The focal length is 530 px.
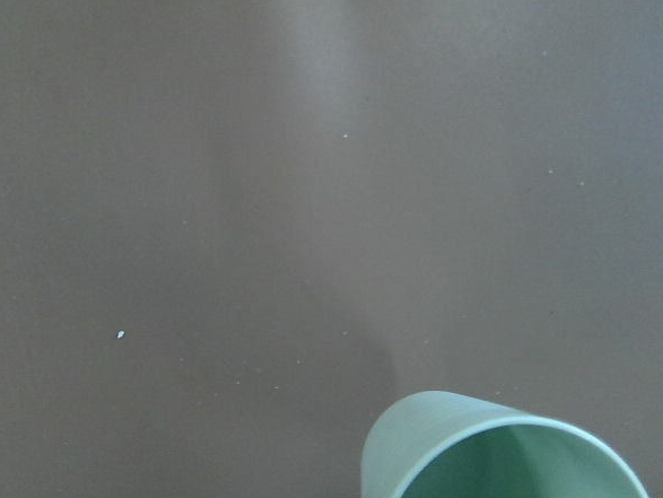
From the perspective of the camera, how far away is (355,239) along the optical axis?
26.5 centimetres

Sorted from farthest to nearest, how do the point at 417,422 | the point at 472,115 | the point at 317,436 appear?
the point at 472,115, the point at 317,436, the point at 417,422

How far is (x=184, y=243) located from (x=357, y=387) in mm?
111

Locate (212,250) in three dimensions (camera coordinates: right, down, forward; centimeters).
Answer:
(-5.9, 0.1, 26.3)

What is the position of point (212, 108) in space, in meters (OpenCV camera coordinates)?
(-0.061, -0.072, 0.272)

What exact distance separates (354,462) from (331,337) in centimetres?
6.0

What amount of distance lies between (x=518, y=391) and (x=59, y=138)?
0.864ft

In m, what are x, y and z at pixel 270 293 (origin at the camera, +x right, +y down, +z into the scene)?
(-0.030, 0.022, 0.261)

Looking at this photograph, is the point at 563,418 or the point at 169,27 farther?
the point at 169,27

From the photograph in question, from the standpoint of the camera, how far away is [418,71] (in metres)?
0.28

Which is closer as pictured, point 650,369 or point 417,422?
point 417,422

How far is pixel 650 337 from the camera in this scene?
0.862ft

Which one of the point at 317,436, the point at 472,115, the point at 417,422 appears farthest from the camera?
the point at 472,115

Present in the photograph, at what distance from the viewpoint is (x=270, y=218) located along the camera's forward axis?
266mm

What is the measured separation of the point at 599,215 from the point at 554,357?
77 millimetres

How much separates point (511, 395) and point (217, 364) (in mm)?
144

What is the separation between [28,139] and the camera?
0.878 feet

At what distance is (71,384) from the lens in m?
0.25

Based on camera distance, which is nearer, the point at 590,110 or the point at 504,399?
the point at 504,399

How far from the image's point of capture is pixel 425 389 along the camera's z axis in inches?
10.14

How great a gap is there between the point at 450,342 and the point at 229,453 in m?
0.12

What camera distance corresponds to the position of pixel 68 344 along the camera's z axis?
255 mm

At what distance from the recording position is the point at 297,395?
0.836 feet
